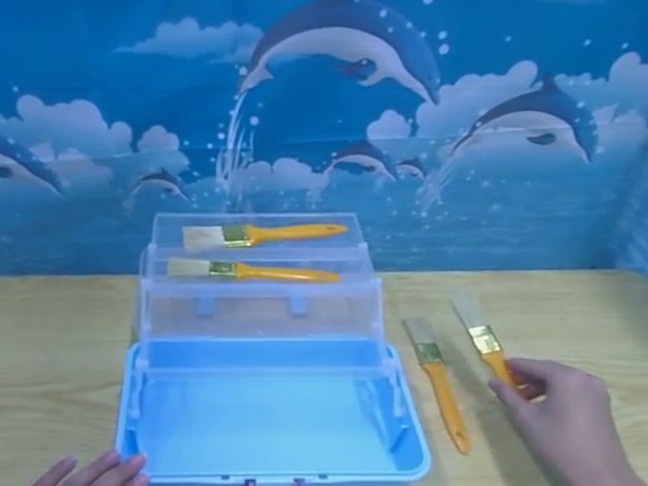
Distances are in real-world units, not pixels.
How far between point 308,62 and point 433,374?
1.285 ft

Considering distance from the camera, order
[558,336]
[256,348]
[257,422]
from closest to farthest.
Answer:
[257,422] < [256,348] < [558,336]

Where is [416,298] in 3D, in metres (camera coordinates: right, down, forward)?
(0.113, 0.077, 0.773)

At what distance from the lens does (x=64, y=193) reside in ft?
2.024

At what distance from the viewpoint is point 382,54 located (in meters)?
0.570

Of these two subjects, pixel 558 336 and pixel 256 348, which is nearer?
pixel 256 348

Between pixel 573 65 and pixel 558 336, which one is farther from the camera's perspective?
pixel 558 336

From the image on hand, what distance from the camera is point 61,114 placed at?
1.805 ft

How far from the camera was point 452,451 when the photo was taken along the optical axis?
0.610m

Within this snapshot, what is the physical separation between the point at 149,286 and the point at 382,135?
0.989 feet

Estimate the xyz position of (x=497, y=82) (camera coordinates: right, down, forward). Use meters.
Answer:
(0.167, -0.176, 0.611)

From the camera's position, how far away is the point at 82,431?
0.566 meters

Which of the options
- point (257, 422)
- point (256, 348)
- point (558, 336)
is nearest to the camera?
point (257, 422)

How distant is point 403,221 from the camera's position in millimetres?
735

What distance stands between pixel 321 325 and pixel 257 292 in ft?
0.285

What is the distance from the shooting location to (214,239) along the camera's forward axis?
0.644m

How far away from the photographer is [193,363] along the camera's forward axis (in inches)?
24.67

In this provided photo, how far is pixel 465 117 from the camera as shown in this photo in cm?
63.6

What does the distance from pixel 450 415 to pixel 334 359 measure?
13.1cm

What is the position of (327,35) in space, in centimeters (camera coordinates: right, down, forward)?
(0.3, -21.6, 54.7)

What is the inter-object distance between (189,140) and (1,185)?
0.221 m

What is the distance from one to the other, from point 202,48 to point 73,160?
0.649 feet
